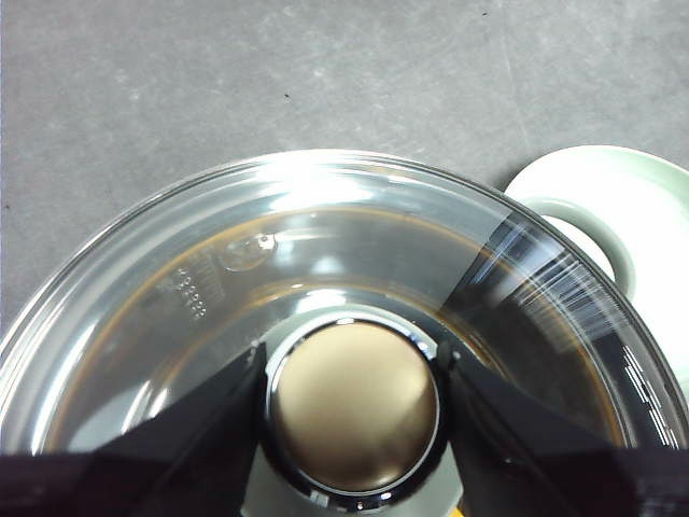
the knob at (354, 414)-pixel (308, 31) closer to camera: the knob at (354, 414)
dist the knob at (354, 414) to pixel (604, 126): 42.0 centimeters
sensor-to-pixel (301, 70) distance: 44.0 centimeters
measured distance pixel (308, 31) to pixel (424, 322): 34.9 centimeters
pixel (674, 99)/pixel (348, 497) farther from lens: pixel (674, 99)
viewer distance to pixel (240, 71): 43.3 centimeters
